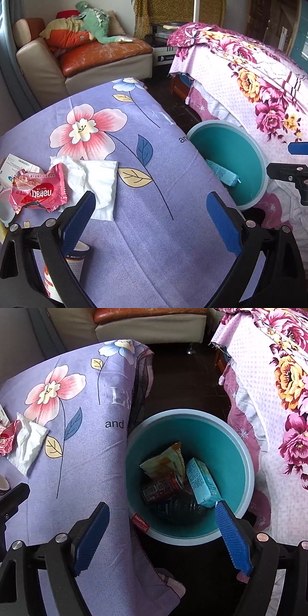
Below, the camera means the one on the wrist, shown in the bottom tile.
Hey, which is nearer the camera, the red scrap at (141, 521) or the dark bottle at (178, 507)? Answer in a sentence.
Of the red scrap at (141, 521) and the dark bottle at (178, 507), nearest the camera position is the red scrap.

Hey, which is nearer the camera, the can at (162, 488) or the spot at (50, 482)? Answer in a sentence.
Of the can at (162, 488) and the spot at (50, 482), nearest the camera position is the spot at (50, 482).

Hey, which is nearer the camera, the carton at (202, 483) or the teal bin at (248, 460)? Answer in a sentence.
Of the carton at (202, 483) and the teal bin at (248, 460), nearest the camera position is the teal bin.

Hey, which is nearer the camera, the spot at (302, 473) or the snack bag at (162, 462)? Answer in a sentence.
Of the spot at (302, 473) and the snack bag at (162, 462), nearest the camera position is the spot at (302, 473).

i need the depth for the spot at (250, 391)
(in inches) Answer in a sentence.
From the viewpoint of this photo, the spot at (250, 391) is 14.7 in away.

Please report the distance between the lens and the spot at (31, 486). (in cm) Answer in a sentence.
The distance from the camera to the spot at (31, 486) is 22.0 cm.

